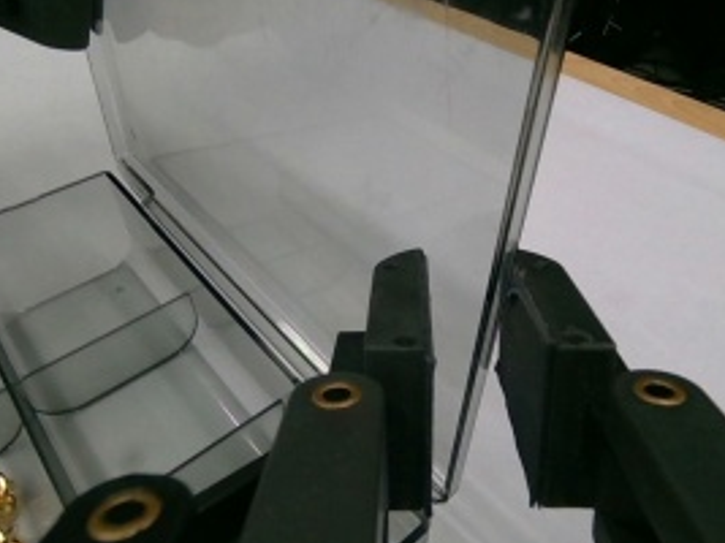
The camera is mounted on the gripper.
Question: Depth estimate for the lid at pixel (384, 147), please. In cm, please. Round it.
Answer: 10 centimetres.

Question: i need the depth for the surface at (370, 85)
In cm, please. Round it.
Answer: 9 centimetres.

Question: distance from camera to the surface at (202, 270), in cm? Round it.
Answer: 19 centimetres.

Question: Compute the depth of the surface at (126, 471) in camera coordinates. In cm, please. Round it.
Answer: 19 centimetres.

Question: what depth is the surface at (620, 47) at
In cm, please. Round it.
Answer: 174 centimetres.

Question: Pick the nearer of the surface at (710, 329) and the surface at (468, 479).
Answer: The surface at (468, 479).

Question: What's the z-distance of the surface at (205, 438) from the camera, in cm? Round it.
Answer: 20 centimetres.

